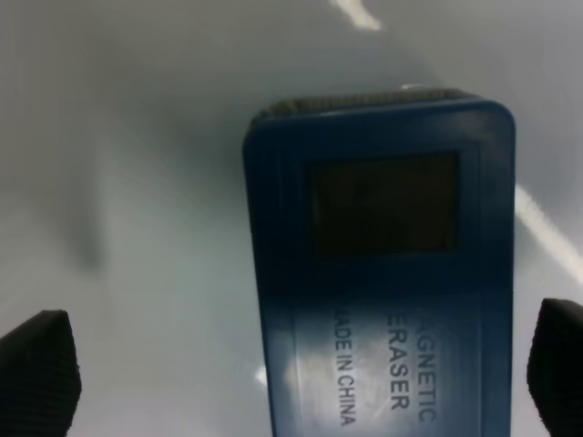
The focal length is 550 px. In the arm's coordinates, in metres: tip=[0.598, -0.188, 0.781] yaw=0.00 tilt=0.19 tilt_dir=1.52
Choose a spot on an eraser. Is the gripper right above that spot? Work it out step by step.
Eraser: at (393, 273)
Going straight down, the gripper lands at: (302, 291)
Gap right in the image ≈ 0.017 m
Gap up in the image ≈ 0.020 m
Image right, in the arm's axes = (cos(yaw), sin(yaw)) = (cos(0.00), sin(0.00)) = (1.000, 0.000)
Image up, in the arm's axes = (-sin(yaw), cos(yaw)) = (0.000, 1.000)
Move = gap right × image right + gap up × image up = 0.017 × (1.000, 0.000) + 0.020 × (0.000, 1.000) = (0.017, 0.020) m
Goal = tip + move = (0.598, -0.188) + (0.017, 0.020) = (0.615, -0.168) m
Length of the move = √(0.017² + 0.020²) = 0.026 m
Lined up (within 0.02 m)? 0.026 ≥ 0.02, so no
